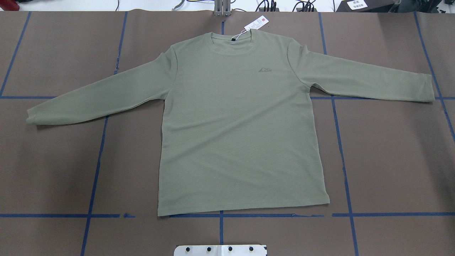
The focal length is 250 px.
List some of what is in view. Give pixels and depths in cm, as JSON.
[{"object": "green long-sleeve shirt", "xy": [239, 134], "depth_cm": 85.2}, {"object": "red cylindrical bottle", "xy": [6, 5], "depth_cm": 112.2}, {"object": "white paper hang tag", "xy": [260, 22], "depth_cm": 102.3}]
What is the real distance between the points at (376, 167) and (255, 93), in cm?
47.3
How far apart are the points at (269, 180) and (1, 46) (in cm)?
113.4
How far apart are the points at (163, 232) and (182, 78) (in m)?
0.53
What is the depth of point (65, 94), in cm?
89.1
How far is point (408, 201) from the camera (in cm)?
78.1
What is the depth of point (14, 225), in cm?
73.5
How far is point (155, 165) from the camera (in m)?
0.81
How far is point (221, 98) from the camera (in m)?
0.90
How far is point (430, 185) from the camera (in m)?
0.79
